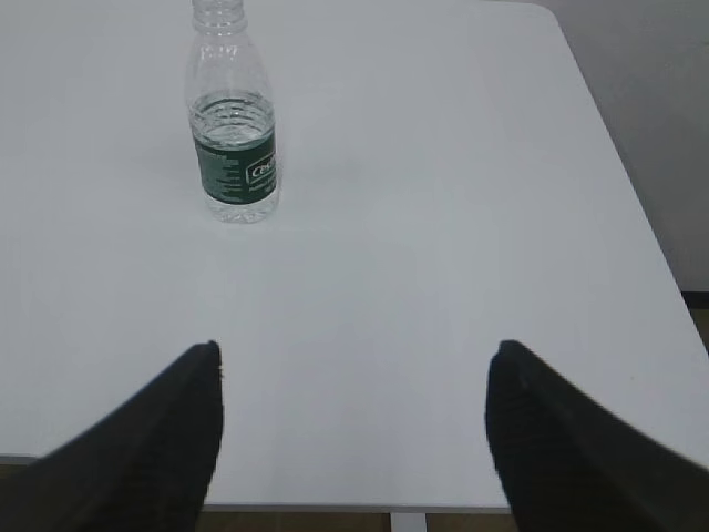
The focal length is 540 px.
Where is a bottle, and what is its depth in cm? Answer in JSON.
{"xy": [227, 89], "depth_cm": 35.1}
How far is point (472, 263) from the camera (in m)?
0.429
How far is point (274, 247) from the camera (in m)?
0.424
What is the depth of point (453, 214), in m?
0.459
